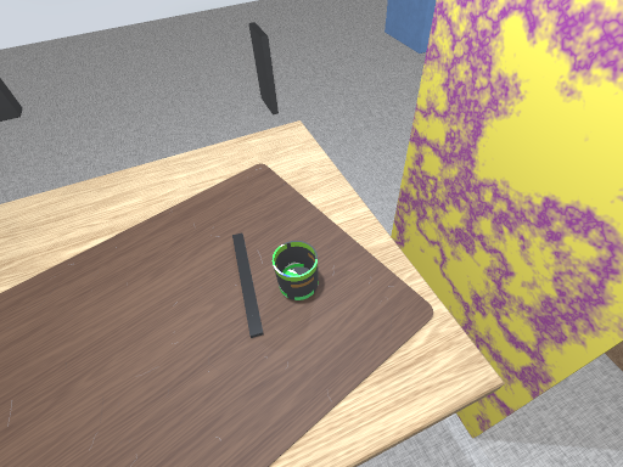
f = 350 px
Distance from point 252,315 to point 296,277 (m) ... 0.076
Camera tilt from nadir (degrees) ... 41
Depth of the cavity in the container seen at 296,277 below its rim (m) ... 0.051
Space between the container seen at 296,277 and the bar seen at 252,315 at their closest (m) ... 0.031
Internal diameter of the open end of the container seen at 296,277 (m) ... 0.050
